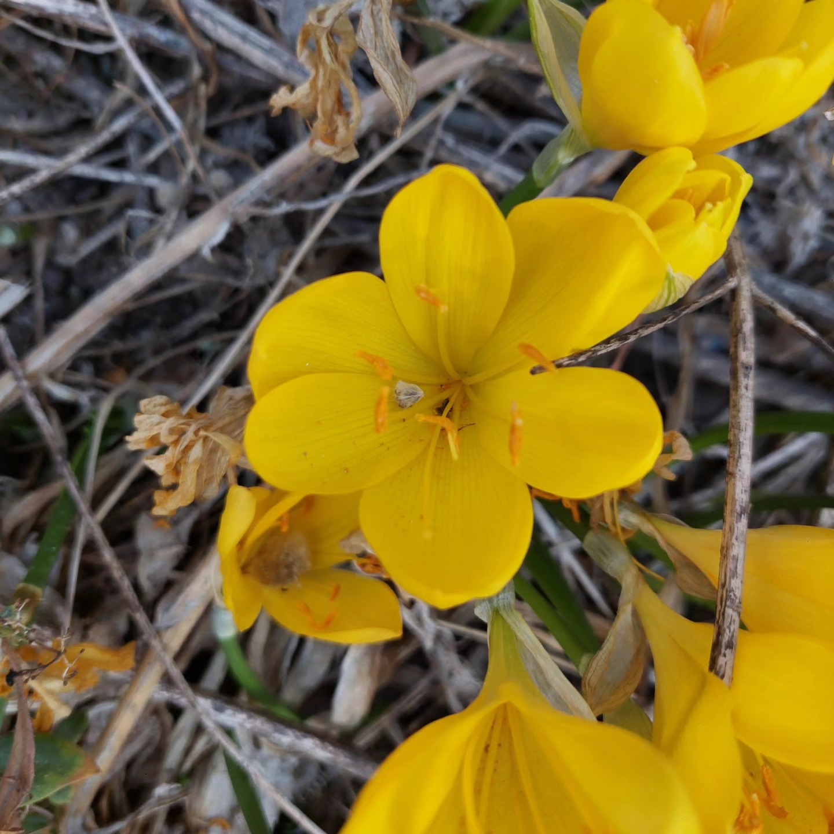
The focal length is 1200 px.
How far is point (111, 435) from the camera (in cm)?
22.3
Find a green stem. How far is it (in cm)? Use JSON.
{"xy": [551, 621], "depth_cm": 18.8}
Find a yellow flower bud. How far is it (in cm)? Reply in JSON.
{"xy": [686, 211], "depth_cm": 16.0}
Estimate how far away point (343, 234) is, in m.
0.240
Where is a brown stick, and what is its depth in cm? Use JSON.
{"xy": [736, 469], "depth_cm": 17.5}
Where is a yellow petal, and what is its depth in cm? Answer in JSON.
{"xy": [446, 262], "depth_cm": 17.1}
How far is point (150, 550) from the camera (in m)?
0.218
